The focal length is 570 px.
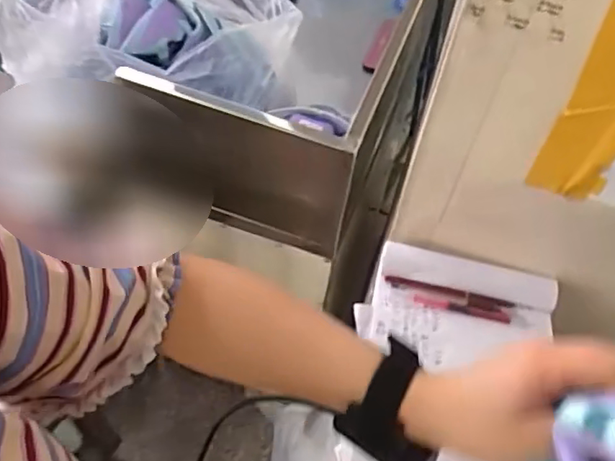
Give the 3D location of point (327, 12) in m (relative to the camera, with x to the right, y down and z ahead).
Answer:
(0.044, -0.486, 1.278)

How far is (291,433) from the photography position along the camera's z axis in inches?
36.55

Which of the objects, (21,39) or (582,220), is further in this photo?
(21,39)

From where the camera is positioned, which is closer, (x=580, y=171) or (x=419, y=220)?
(x=580, y=171)

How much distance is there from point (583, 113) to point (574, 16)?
0.09m

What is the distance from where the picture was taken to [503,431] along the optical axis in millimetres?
309

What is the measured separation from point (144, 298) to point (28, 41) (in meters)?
0.48

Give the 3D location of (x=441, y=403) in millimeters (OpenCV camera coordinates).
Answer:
(76, 99, 325)

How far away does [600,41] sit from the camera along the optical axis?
424 mm

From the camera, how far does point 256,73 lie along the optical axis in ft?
2.73

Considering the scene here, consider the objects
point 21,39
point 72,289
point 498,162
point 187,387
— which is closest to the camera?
point 72,289

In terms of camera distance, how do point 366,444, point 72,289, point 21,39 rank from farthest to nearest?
point 21,39
point 366,444
point 72,289

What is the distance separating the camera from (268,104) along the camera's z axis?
854mm

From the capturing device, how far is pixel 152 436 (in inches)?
54.55

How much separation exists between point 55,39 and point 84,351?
1.641 feet

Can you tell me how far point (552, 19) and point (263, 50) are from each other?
0.50 metres

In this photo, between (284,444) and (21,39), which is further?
(284,444)

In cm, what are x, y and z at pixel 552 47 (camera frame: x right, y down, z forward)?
(18.6, -13.9, 43.6)

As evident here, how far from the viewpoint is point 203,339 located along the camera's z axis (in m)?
0.37

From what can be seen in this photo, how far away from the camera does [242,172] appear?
1166 millimetres

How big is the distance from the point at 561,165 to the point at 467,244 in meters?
0.15

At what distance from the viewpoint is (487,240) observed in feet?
2.06

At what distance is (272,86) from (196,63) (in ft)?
0.40
